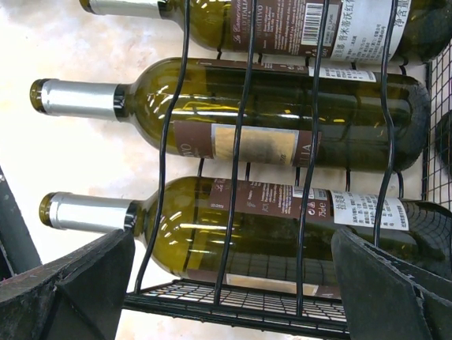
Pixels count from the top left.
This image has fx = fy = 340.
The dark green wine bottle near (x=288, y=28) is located 17.8 centimeters from the end effector's fingertips.
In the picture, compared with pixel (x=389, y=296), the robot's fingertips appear higher.
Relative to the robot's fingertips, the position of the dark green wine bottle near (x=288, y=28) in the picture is higher.
